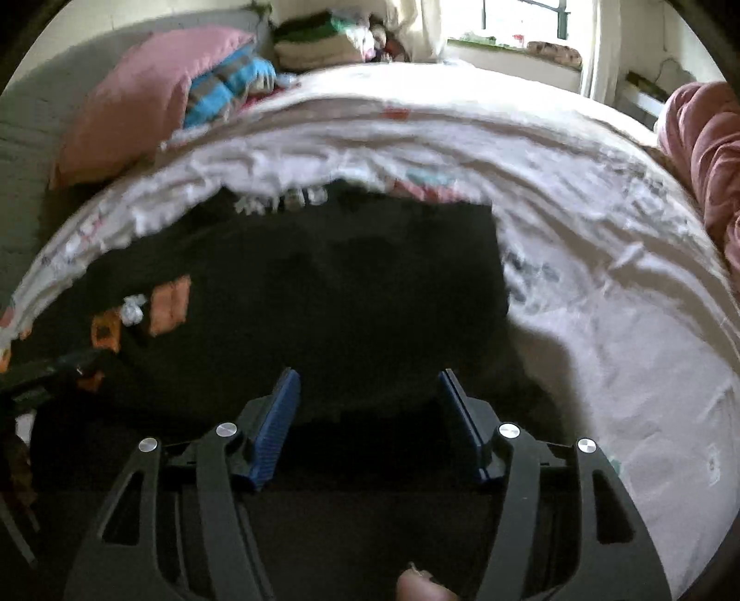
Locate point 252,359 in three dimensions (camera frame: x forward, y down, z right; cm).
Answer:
(15.2, 3.2, -6.6)

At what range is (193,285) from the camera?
0.645 feet

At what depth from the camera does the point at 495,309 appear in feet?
0.494

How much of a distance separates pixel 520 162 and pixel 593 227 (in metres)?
0.131

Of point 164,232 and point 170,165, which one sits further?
point 170,165

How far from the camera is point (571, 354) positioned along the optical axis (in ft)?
0.414

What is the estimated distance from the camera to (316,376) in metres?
0.144

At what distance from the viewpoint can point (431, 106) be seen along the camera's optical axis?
44.9cm

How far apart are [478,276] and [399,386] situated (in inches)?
3.30

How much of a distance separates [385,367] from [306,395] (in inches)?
1.70

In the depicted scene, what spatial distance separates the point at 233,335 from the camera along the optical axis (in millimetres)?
163

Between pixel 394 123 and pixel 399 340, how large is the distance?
0.369 meters

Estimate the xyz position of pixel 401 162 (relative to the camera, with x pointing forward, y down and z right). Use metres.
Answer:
(0.299, -0.165, 0.039)

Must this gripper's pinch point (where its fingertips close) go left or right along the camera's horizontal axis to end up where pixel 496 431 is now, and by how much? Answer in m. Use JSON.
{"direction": "right", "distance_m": 0.038}

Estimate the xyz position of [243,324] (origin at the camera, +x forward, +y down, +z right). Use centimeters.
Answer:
(16.8, 1.3, -7.9)

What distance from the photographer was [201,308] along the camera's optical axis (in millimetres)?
181

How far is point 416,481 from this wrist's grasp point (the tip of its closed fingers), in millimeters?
53

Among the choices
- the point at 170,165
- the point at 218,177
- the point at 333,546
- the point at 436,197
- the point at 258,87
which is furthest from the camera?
the point at 258,87

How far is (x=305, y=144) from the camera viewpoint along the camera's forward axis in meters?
0.356

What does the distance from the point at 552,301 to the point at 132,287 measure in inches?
14.17

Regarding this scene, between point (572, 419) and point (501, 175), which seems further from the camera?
point (501, 175)

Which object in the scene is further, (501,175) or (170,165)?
(170,165)

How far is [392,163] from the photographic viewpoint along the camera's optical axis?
29.8 cm

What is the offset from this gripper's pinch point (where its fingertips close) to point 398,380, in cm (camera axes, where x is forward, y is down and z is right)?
(0.9, 0.2, 1.4)

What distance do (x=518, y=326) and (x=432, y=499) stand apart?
0.107 m

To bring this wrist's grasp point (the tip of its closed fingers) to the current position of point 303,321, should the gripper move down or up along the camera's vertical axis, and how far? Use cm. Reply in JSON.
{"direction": "up", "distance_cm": 2.6}

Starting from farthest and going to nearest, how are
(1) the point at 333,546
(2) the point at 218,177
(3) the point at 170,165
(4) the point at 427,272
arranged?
(3) the point at 170,165, (2) the point at 218,177, (4) the point at 427,272, (1) the point at 333,546
